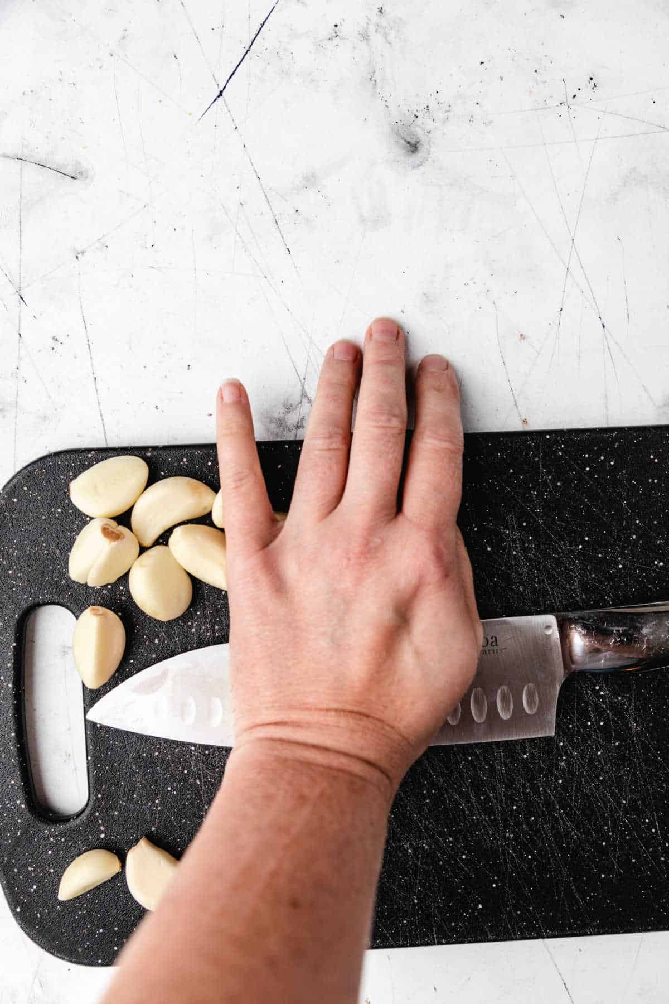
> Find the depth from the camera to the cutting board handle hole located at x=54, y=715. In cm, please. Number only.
38.0
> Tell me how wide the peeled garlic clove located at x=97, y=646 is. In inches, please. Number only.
0.8
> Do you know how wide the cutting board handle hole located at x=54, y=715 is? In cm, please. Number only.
2.4
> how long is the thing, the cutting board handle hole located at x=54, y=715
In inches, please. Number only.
3.5
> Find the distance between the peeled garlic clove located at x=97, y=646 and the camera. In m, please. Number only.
0.358
